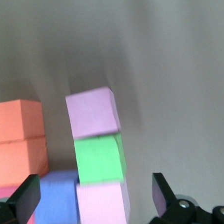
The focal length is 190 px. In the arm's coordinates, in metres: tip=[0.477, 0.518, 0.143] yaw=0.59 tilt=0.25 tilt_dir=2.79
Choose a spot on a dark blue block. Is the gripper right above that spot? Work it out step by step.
Dark blue block: pixel (59, 197)
Going straight down, the gripper lands at: (109, 158)
Gap right in the image ≈ -0.068 m
Gap up in the image ≈ -0.052 m
Image right, in the arm's axes = (cos(yaw), sin(yaw)) = (cos(0.59), sin(0.59)) = (0.831, 0.556)
Image up, in the arm's axes = (-sin(yaw), cos(yaw)) = (-0.556, 0.831)
Move = gap right × image right + gap up × image up = -0.068 × (0.831, 0.556) + (-0.052) × (-0.556, 0.831) = (-0.028, -0.081) m
Goal = tip + move = (0.477, 0.518) + (-0.028, -0.081) = (0.449, 0.437) m
Length of the move = √((-0.028)² + (-0.081)²) = 0.086 m
Lined up (within 0.02 m)? 0.086 ≥ 0.02, so no
